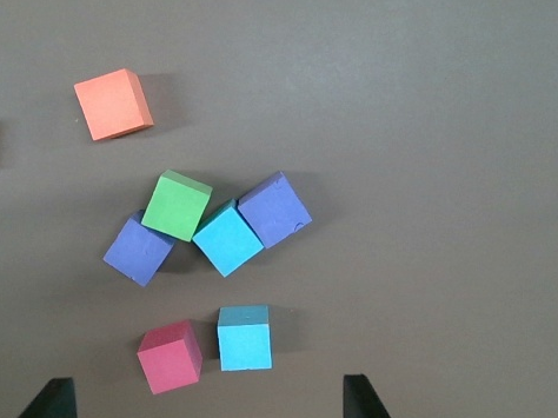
> To carry something from the purple block at (273, 209) over to the orange block at (113, 103), which direction in the camera image does the arm travel, right or left?
left
> After giving the photo a quarter turn to the left, is the gripper above or below the pink block at (171, 358)?
above
> With image rows numbered from the top starting at zero, is the row number of the pink block at (171, 358) larger than that of the purple block at (273, 209)?
yes
> If fog creeps into the image from the top edge, which of the pink block at (171, 358) or the orange block at (113, 103) is swallowed first?
the orange block
> To get the pink block at (171, 358) out of the picture by the longest sideways route, do I slide it left or right?
right
> Does hugging the right side of the frame give more or less clearance from the green block at (179, 201) than hugging the left side?
more
